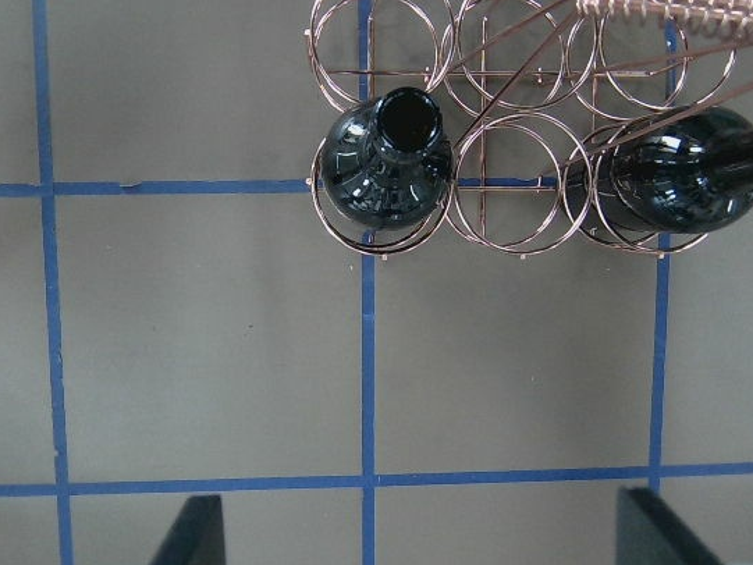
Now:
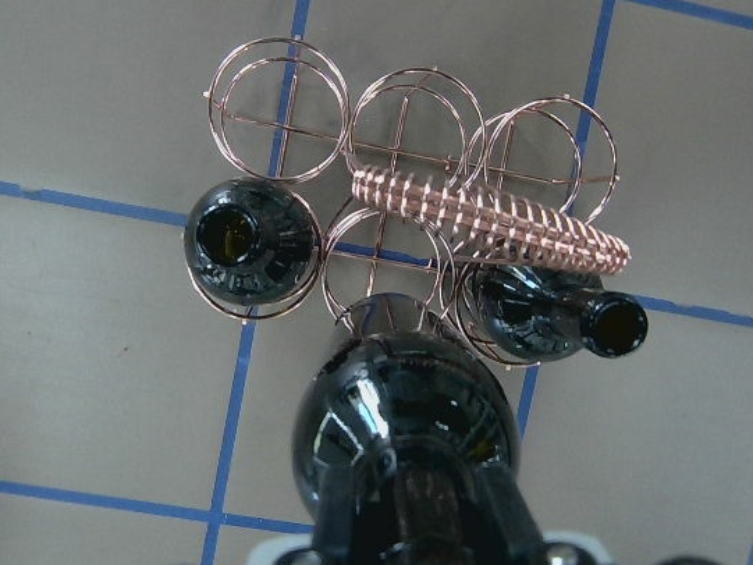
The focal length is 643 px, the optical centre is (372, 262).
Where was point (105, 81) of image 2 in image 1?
[183, 61]
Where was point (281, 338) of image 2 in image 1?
[402, 288]
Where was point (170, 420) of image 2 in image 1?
[306, 391]
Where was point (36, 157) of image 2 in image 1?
[130, 151]
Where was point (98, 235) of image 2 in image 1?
[203, 217]
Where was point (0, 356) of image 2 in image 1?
[129, 357]
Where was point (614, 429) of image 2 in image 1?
out of view
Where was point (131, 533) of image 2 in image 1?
[288, 512]
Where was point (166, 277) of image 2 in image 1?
[277, 247]
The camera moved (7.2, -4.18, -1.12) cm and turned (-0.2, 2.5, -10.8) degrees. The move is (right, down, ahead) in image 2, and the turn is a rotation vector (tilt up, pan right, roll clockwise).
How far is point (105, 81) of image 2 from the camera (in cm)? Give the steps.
Same point in image 1: (183, 61)
Lens distortion: small
Corrected for the turn = (183, 61) rotated by (0.2, -2.5, 10.8) degrees = (194, 21)
Parallax in x = 194 - 105 = 89 px
Pixels from centre = 194 - 372 = -178 px
Depth = (focal length * move right - pixels from centre * move ahead) / parallax = (643 * 7.2 - (-178) * (-1.12)) / 89 = (4629.6 - 199.36) / 89 = 4430.24 / 89 = 49.8 cm
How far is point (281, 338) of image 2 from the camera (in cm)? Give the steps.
Same point in image 1: (402, 288)
Lens distortion: small
Corrected for the turn = (402, 288) rotated by (0.2, -2.5, 10.8) degrees = (369, 288)
Parallax in x = 369 - 281 = 88 px
Pixels from centre = 369 - 372 = -3 px
Depth = (focal length * move right - pixels from centre * move ahead) / parallax = (643 * 7.2 - (-3) * (-1.12)) / 88 = (4629.6 - 3.36) / 88 = 4626.24 / 88 = 52.6 cm
